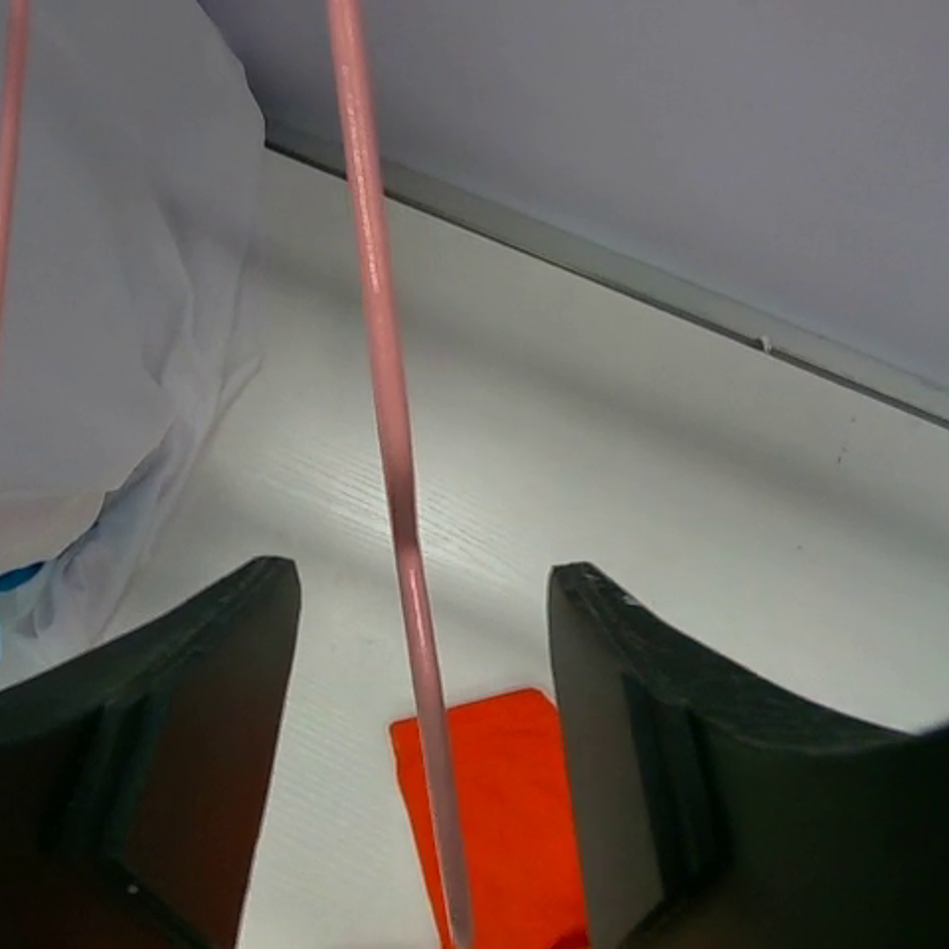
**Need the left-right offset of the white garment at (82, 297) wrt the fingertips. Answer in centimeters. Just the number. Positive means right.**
-17.4

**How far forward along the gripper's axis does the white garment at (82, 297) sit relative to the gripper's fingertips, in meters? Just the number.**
0.225

